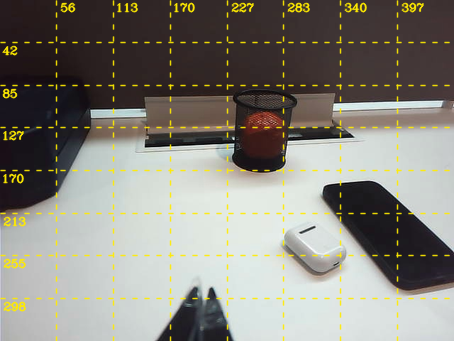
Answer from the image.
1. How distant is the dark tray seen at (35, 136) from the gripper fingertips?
34.0 centimeters.
